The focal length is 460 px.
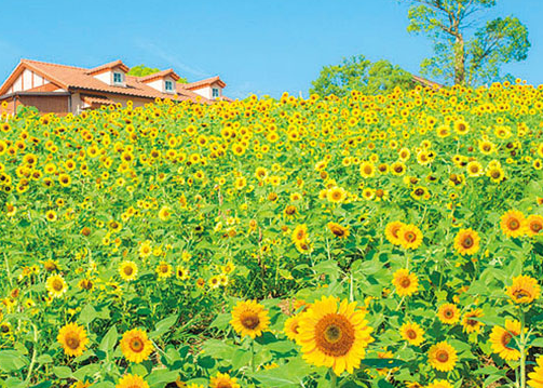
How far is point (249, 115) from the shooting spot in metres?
8.36

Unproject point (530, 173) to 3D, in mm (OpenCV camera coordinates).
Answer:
(2423, -195, 4390)

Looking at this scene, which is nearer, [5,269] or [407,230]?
[407,230]

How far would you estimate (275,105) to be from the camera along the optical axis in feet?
29.9

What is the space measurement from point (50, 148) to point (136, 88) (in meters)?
37.7

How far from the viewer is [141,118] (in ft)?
28.4

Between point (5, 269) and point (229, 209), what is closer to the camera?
point (5, 269)

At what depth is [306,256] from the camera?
11.2 feet

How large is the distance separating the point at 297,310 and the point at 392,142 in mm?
3212

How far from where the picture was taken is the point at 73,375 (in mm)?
1686

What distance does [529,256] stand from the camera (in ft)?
8.74

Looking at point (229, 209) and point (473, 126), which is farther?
point (473, 126)

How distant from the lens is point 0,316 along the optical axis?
2531 millimetres

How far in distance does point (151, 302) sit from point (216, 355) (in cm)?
125

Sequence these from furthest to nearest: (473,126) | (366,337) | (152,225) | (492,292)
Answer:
(473,126) → (152,225) → (492,292) → (366,337)

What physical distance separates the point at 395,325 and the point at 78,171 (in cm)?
405

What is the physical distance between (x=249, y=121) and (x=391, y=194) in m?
4.53

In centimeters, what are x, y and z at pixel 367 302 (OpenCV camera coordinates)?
(45, 50, 218)

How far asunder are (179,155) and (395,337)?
11.5ft

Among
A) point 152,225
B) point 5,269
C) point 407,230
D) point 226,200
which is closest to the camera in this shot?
point 407,230

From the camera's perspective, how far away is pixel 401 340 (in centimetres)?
222

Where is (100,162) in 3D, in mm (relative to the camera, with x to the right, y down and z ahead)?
(-2092, -384, 5523)

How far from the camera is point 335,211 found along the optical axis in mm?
2923
